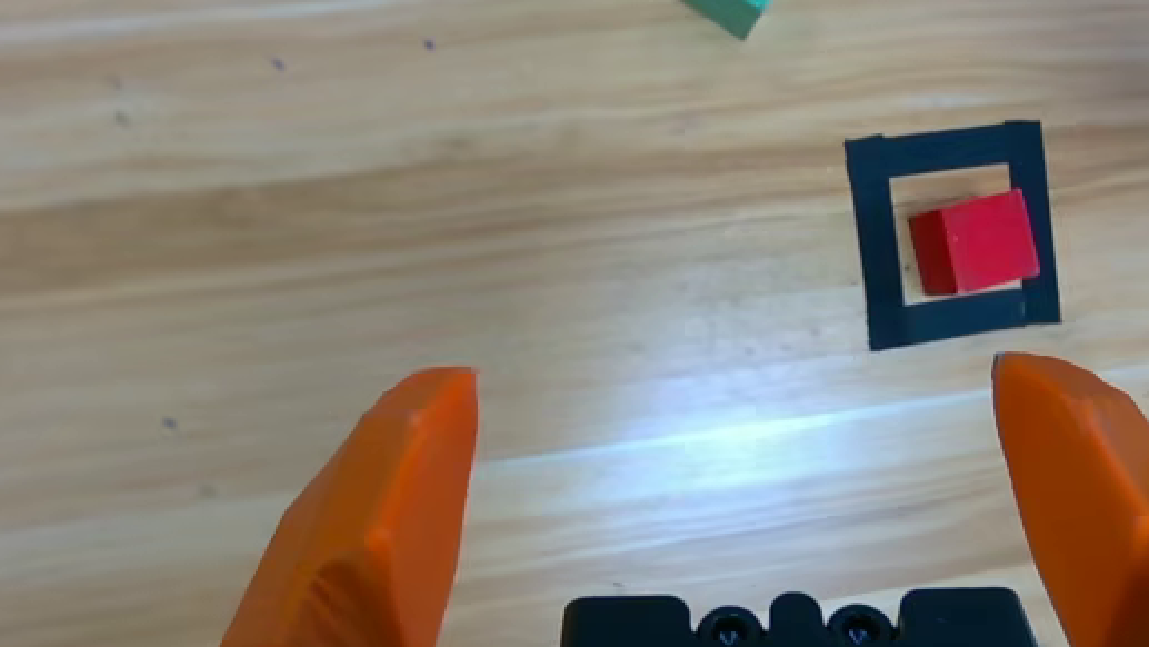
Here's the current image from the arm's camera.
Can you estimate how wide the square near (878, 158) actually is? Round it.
Roughly 10 centimetres
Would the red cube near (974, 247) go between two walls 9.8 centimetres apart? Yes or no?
Yes
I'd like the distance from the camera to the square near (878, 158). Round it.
Roughly 43 centimetres
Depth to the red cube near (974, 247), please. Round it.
Roughly 39 centimetres
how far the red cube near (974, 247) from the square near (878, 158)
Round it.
Roughly 7 centimetres
